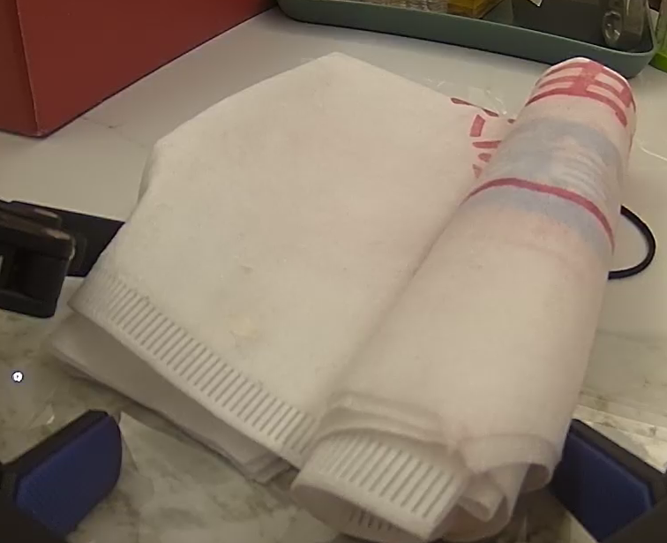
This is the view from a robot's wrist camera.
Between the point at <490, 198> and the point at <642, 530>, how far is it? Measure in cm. About 10.6 cm.
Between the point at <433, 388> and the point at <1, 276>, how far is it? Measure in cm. About 9.1 cm.
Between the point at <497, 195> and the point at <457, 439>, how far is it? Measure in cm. About 7.2 cm.
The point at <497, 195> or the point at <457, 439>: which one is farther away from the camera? The point at <497, 195>.
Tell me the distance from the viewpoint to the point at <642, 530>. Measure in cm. About 7.0 cm.
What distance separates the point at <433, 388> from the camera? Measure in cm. About 12.1 cm.
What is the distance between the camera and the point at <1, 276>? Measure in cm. About 12.6 cm.
